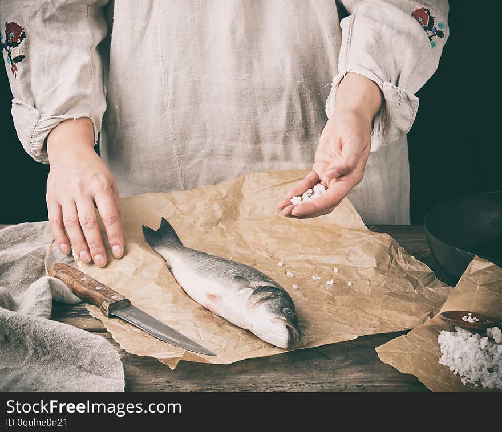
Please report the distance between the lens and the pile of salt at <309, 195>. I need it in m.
about 1.165 meters
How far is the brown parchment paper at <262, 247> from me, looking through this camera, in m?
about 1.258 meters
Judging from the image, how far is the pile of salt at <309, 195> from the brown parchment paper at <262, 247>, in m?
about 0.141 meters
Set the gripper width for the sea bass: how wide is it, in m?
about 0.078 meters
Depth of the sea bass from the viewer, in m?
about 1.079 meters
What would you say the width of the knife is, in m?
about 0.028 meters
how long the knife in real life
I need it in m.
about 0.252 meters
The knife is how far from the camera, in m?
about 1.069 meters
